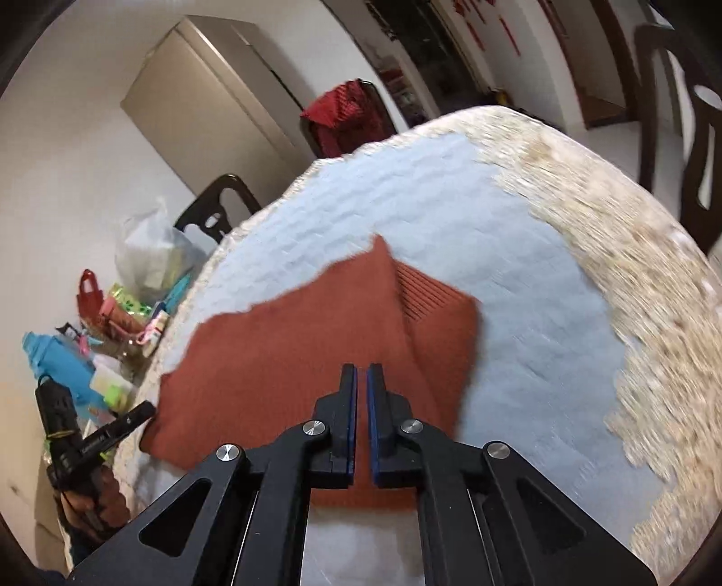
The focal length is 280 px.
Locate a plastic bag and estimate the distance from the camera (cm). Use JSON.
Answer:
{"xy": [149, 257], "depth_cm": 78.3}

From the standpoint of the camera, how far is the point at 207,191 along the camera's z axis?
0.848 metres

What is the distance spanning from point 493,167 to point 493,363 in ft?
0.726

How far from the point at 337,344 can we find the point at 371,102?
1019 mm

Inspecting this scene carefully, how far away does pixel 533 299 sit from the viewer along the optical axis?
142mm

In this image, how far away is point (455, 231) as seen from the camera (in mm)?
220

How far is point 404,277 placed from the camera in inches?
7.85

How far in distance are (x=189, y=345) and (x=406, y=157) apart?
43.5cm

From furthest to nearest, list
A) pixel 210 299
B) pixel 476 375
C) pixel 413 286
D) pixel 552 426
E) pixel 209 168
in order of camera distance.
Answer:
pixel 209 168, pixel 210 299, pixel 413 286, pixel 476 375, pixel 552 426

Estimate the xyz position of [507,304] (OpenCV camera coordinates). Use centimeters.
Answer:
(9.0, 0.1, 15.1)

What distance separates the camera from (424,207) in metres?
0.268

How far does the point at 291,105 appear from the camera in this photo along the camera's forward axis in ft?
3.710

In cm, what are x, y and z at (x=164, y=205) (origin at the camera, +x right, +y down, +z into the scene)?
(-75.4, -37.8, 84.0)

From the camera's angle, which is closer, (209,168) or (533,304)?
(533,304)

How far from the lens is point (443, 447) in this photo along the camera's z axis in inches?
2.72

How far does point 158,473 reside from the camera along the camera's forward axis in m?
0.212

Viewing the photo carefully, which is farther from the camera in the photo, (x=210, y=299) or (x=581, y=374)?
(x=210, y=299)

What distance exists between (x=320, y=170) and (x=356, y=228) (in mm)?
348
